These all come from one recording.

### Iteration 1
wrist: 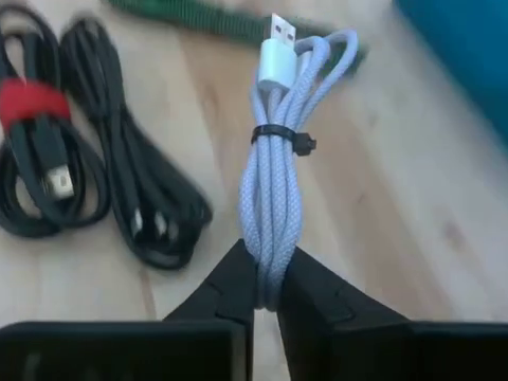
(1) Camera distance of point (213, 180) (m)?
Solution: Around 0.170 m.

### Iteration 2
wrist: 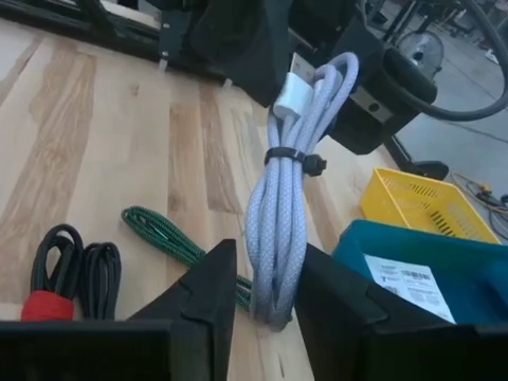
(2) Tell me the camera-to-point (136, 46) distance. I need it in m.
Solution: Around 0.514 m.
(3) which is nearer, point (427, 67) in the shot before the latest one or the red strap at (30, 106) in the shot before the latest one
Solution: The red strap at (30, 106) in the shot before the latest one.
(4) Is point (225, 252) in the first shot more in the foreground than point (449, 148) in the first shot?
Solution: Yes.

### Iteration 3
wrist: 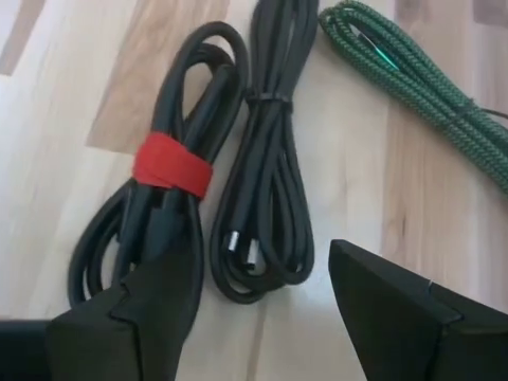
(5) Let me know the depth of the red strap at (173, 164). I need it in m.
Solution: Around 0.121 m.
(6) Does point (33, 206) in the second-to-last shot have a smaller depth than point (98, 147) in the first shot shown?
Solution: No.
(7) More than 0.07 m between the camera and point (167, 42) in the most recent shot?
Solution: Yes.
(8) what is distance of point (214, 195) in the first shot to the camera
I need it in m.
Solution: Around 0.166 m.
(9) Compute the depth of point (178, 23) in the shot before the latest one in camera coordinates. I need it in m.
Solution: Around 0.532 m.
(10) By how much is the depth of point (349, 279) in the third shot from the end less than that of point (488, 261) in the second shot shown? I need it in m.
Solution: 0.275 m.
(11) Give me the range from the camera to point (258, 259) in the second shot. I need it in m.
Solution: Around 0.094 m.
